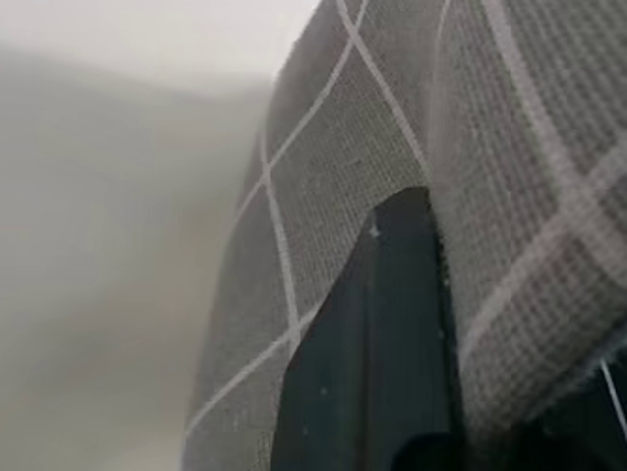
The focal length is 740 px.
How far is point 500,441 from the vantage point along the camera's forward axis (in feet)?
0.204

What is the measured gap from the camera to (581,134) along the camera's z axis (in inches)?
2.30

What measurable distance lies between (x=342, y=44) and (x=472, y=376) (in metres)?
0.084

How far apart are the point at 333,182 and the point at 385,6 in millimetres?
31

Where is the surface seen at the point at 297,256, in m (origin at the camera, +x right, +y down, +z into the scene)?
(-0.002, 0.003, 0.115)

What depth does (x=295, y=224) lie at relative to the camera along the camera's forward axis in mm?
121

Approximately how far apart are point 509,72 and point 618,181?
0.018 meters

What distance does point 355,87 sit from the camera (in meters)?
0.121

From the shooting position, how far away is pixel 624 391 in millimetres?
60

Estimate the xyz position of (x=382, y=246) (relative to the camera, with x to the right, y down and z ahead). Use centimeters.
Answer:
(0.6, 0.1, 6.9)

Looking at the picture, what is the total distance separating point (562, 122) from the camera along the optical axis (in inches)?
2.38

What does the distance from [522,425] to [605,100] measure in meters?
0.028

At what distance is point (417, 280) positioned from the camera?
65 millimetres

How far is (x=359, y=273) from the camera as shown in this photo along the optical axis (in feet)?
0.222

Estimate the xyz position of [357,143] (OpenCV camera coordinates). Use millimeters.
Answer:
(7, -14, 114)

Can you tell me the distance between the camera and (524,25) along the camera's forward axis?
0.226ft

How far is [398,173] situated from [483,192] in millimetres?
33
